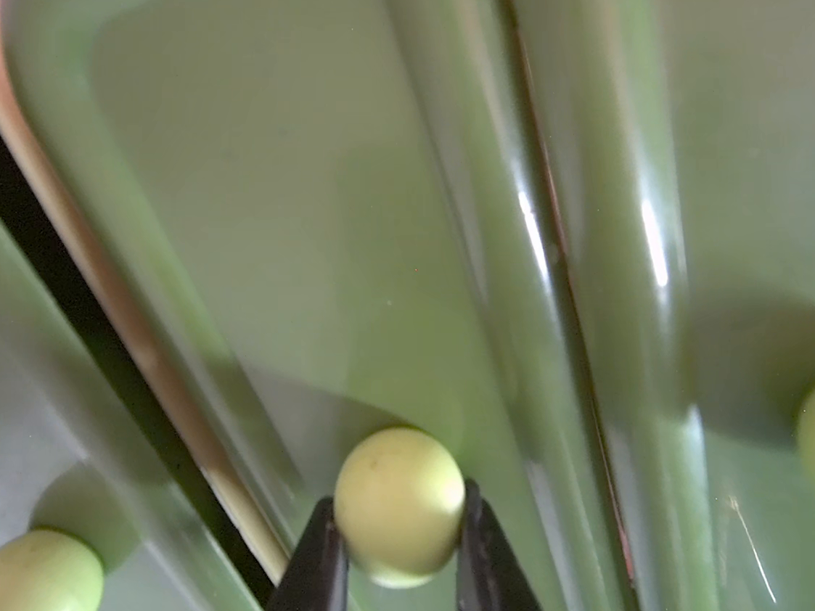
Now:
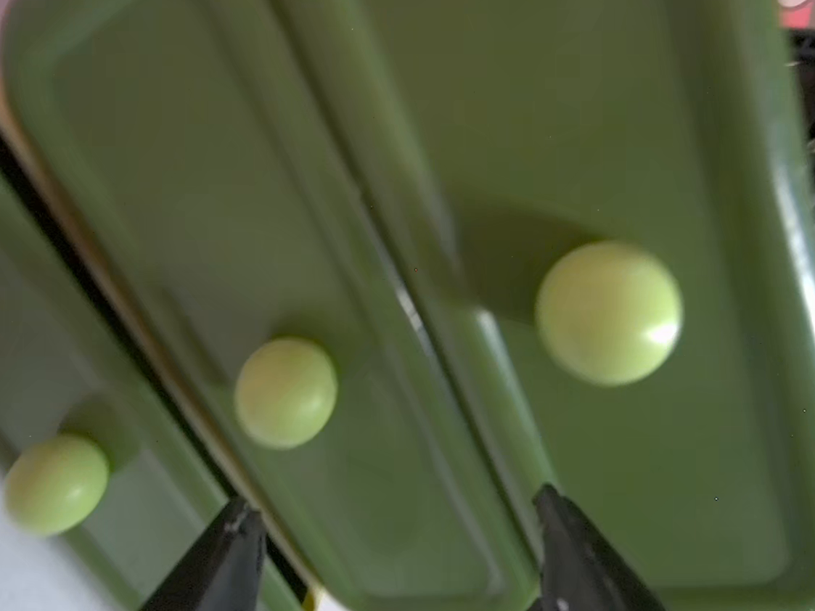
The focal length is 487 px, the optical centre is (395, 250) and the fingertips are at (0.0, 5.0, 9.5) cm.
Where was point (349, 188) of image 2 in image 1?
[542, 247]
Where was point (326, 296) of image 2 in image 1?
[469, 384]
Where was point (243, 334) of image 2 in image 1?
[338, 425]
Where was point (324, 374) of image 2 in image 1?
[451, 483]
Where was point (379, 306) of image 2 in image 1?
[543, 404]
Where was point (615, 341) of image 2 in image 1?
out of view
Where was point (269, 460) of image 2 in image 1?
[359, 588]
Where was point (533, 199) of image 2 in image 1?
out of view
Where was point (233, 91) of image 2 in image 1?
[395, 100]
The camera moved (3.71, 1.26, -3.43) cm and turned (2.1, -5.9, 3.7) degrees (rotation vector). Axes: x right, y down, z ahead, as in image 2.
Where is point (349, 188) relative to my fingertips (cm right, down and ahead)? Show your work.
Same point in image 1: (542, 247)
Lens distortion: small
Without the rotation = (542, 247) rotated by (-2.1, 5.9, -3.7) degrees = (599, 254)
Shift in x = 599 - 349 = 250 px
Pixels from centre = 599 - 395 = 204 px
Depth = (focal length * move right - pixels from centre * move ahead) / shift = (487 * 3.71 - 204 * (-3.43)) / 250 = (1806.77 - (-699.72)) / 250 = 2506.49 / 250 = 10.0 cm
Right of the camera = (x - centre x) * depth / focal length = (349 - 395) * 10.0 / 487 = -0.9 cm
Down from the camera = (y - centre y) * depth / focal length = (188 - 250) * 10.0 / 487 = -1.3 cm
Offset = (right, down, depth) - fingertips = (-0.9, -1.3, 10.0) - (0.0, 5.0, 9.5) = (-0.9, -6.3, 0.5) cm
Between the fingers? no
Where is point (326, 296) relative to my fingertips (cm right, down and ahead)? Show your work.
Same point in image 1: (469, 384)
Lens distortion: small
Without the rotation = (469, 384) rotated by (-2.1, 5.9, -3.7) degrees = (532, 400)
Shift in x = 532 - 326 = 206 px
Pixels from centre = 532 - 395 = 137 px
Depth = (focal length * move right - pixels from centre * move ahead) / shift = (487 * 3.71 - 137 * (-3.43)) / 206 = (1806.77 - (-469.91)) / 206 = 2276.68 / 206 = 11.1 cm
Right of the camera = (x - centre x) * depth / focal length = (326 - 395) * 11.1 / 487 = -1.6 cm
Down from the camera = (y - centre y) * depth / focal length = (296 - 250) * 11.1 / 487 = 1.0 cm
Offset = (right, down, depth) - fingertips = (-1.6, 1.0, 11.1) - (0.0, 5.0, 9.5) = (-1.6, -4.0, 1.6) cm
Between the fingers? no
